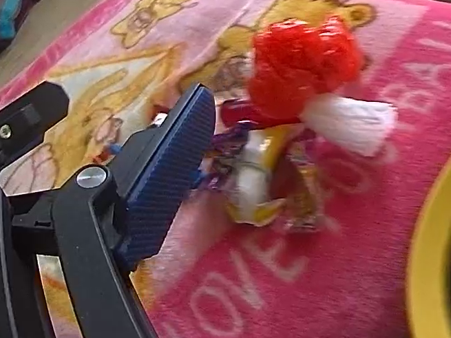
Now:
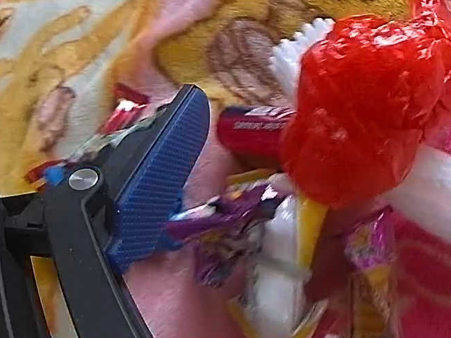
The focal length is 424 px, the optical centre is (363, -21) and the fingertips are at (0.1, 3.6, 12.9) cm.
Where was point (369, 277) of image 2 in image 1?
[302, 171]
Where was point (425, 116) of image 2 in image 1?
[316, 67]
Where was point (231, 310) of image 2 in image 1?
[225, 205]
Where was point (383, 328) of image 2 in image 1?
[312, 204]
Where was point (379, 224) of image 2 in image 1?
[309, 144]
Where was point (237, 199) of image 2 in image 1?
[227, 130]
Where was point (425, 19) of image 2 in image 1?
[325, 26]
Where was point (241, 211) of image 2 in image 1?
[228, 135]
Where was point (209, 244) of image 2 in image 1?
[213, 167]
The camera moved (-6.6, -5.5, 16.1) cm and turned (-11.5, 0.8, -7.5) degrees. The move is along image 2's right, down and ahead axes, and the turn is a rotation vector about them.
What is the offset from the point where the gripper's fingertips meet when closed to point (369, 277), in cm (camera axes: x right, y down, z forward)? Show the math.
In image 1: (302, 171)
Lens distortion: too large to triangulate
Estimated depth ~ 15.0 cm
Right of the camera ~ 0.3 cm
Down from the camera ~ 12.9 cm
From the fingertips = (right, down, depth) - fingertips = (0.3, 12.9, 15.0) - (0.1, 3.6, 12.9) = (0.2, 9.3, 2.1) cm
Between the fingers? no
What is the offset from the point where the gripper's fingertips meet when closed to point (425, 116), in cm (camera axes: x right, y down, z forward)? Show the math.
In image 1: (316, 67)
Lens distortion: small
Corrected for the turn = (316, 67) rotated by (11.5, -0.8, 7.5) degrees = (306, -26)
Disparity in y = -26 - 116 = -142 px
Pixels from centre = -26 - (-21) = -5 px
Depth = (focal length * move down - pixels from centre * move ahead) / disparity = (424 * (-5.5) - (-5) * 16.1) / (-142) = (-2332 - (-80.5)) / (-142) = -2251.5 / (-142) = 15.9 cm
Right of the camera ~ 2.4 cm
Down from the camera ~ 5.3 cm
From the fingertips = (right, down, depth) - fingertips = (2.4, 5.3, 15.9) - (0.1, 3.6, 12.9) = (2.3, 1.7, 3.0) cm
Between the fingers? no
